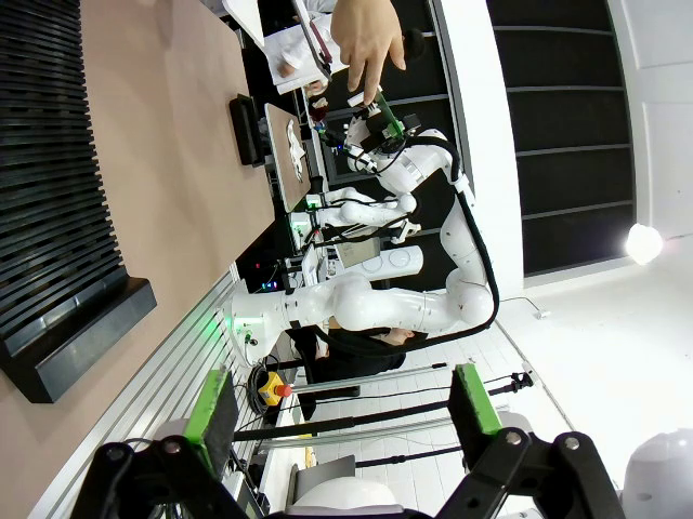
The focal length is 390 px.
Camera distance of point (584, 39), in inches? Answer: 158.0 in
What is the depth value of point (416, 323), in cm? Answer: 100.2 cm
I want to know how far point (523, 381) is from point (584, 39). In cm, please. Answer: 548.6 cm
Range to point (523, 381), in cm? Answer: 74.2 cm
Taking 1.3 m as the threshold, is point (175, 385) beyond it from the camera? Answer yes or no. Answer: No
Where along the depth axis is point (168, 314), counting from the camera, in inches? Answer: 18.4 in
